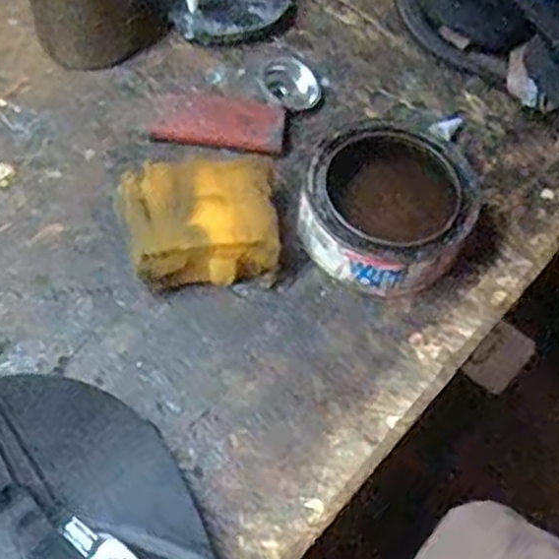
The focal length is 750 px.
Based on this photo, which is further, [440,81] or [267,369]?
[440,81]

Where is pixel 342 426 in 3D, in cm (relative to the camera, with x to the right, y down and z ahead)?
(3.6, 8.3, 42.3)

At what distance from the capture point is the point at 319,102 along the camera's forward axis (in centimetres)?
53.7

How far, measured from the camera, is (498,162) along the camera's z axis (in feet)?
1.749

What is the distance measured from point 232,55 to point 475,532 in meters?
0.375

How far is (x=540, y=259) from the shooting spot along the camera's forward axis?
1.624 feet

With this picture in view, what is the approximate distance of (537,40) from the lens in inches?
20.29

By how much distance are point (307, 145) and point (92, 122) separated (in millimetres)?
151

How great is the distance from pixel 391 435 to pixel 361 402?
0.025m

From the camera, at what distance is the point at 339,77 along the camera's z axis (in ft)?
1.843

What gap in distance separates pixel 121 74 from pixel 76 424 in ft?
0.921

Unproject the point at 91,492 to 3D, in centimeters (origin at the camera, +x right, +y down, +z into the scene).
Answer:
(-9.3, 10.5, 37.0)

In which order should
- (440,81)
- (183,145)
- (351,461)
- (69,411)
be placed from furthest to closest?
1. (440,81)
2. (183,145)
3. (351,461)
4. (69,411)

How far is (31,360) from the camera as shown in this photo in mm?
424

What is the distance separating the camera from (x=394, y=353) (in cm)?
44.9

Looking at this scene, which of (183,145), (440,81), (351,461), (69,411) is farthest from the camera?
(440,81)

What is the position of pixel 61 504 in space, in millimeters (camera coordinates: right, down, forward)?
(-106, 109, 365)

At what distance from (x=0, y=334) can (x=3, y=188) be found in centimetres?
10.7

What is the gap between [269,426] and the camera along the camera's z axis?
1.375ft

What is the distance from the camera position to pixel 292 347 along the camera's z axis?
1.457 ft

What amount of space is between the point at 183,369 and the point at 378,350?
0.116 meters

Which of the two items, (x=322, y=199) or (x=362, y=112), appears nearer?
(x=322, y=199)
